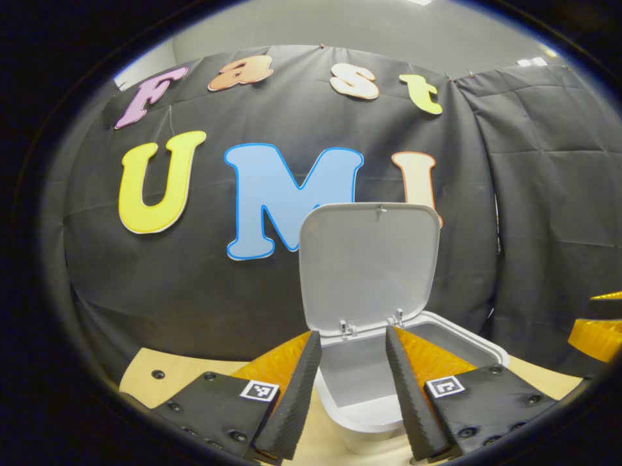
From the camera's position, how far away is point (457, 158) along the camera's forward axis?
409mm

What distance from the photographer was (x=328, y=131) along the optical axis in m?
0.434

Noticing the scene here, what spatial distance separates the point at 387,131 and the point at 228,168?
37.9 cm

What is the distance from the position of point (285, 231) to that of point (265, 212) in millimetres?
63

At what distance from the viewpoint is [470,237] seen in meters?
0.421

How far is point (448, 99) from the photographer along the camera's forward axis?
399mm

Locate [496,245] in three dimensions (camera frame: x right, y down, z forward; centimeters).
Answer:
(50.9, 3.6, 40.3)

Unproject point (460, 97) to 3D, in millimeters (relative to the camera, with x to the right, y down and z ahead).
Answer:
(442, -513, 391)

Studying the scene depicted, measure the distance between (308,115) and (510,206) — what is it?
1.964 ft

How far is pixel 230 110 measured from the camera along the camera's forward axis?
406 mm

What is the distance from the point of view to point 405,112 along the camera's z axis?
413mm

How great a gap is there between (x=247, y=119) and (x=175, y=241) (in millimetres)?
355

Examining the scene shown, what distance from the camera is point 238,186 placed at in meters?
0.421

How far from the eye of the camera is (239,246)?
0.423m

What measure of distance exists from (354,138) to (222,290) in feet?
1.604

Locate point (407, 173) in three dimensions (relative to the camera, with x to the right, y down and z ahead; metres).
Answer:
(0.209, -0.153, 0.408)

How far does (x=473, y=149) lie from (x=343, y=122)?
1.231 feet

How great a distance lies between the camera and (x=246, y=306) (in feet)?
1.389
